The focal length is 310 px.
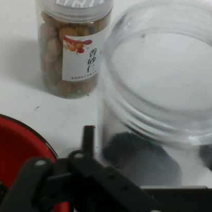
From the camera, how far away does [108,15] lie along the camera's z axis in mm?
250

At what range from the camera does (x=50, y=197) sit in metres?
0.130

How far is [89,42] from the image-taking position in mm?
257

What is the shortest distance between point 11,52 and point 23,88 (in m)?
0.051

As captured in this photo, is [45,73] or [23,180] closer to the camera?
[23,180]

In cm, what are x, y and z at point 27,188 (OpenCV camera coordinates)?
(-2.9, 3.1, 11.4)

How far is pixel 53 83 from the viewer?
1.005 feet

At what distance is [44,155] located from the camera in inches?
8.76

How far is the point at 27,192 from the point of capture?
0.368ft

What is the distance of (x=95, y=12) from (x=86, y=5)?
0.39 inches

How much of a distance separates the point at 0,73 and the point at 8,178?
0.410 ft

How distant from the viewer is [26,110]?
309 mm

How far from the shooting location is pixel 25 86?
0.324 metres

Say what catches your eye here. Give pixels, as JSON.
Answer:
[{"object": "clear jar", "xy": [176, 83]}]

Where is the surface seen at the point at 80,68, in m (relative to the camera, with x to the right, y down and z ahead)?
(-0.024, -0.035, 0.282)

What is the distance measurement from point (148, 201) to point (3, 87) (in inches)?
10.06

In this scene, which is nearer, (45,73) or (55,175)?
(55,175)

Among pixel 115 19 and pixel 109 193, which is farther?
pixel 115 19
